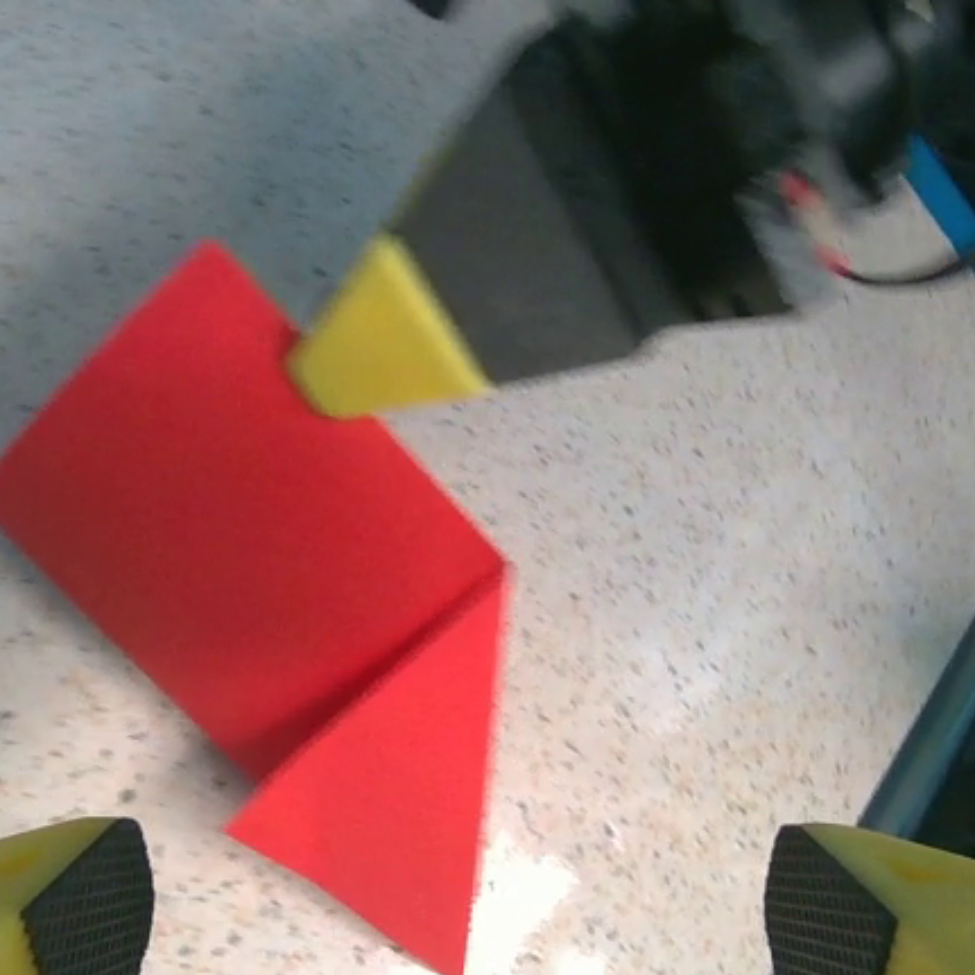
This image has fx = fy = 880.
Identify whether the paper @ (243, 544) is left or right of the gripper in the image. -> left
The paper @ (243, 544): still ahead of the fingertips after they advance 20 centimeters in the direction they face? -> no
